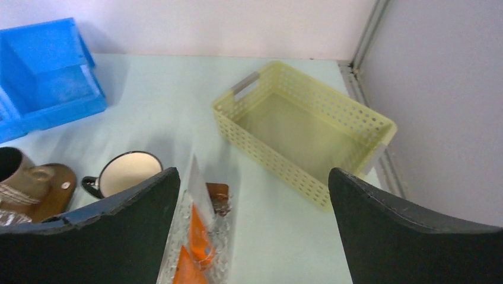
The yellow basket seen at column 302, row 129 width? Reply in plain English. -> For the yellow basket seen at column 302, row 129, the width is 11.4 in.
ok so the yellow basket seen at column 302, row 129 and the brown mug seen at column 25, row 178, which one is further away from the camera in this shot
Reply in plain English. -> Comparing how far the yellow basket seen at column 302, row 129 and the brown mug seen at column 25, row 178 are from the camera, the farther is the yellow basket.
